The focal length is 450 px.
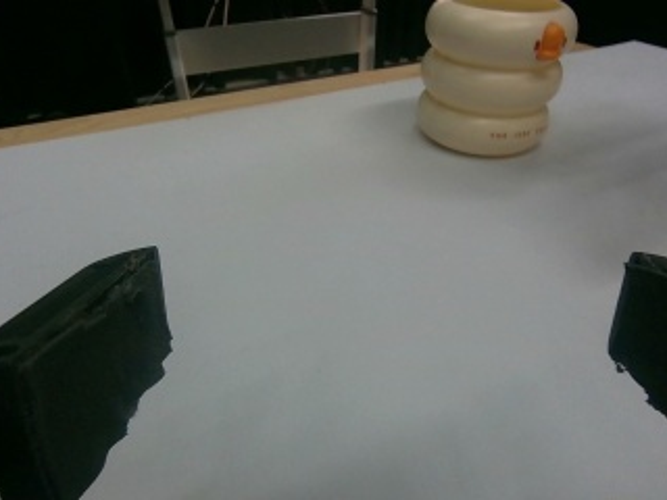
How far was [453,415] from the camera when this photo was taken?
6.83 inches

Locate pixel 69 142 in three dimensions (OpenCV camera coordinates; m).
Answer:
(-0.208, -0.085, 0.361)

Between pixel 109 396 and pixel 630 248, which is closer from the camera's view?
pixel 109 396

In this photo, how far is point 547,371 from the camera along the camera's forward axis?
0.189 m

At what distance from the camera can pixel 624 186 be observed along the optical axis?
305 mm

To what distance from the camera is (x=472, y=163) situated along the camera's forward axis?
13.01 inches

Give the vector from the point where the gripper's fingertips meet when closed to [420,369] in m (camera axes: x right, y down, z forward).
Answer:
(0.024, 0.043, 0.077)

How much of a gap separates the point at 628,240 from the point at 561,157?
0.104 meters

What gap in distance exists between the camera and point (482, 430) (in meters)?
0.169

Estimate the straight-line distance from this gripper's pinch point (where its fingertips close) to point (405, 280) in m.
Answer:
0.123

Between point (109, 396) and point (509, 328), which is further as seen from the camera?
point (509, 328)

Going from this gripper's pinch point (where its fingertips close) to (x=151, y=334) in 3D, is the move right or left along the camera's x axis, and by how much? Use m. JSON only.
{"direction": "left", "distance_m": 0.045}

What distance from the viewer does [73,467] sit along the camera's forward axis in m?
0.062

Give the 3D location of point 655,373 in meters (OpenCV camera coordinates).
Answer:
(0.057, 0.022, 0.077)

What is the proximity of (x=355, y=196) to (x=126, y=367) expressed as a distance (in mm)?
234

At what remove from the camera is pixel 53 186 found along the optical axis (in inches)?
12.12

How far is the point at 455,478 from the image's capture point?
15.5cm

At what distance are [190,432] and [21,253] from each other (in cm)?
15.9

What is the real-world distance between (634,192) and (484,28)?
150 millimetres

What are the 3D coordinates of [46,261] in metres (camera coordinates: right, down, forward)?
(-0.155, 0.006, 0.247)

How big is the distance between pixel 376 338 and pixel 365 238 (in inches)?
2.91

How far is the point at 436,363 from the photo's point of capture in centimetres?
19.3

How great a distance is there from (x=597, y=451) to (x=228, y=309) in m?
0.164

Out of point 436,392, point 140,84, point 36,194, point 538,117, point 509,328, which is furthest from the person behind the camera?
point 140,84

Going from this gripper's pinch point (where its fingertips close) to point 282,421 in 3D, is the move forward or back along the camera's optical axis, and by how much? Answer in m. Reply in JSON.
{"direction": "forward", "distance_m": 0.059}

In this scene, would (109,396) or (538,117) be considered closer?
(109,396)

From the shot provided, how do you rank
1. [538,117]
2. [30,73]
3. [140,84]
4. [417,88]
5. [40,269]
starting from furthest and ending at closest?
1. [140,84]
2. [30,73]
3. [417,88]
4. [538,117]
5. [40,269]
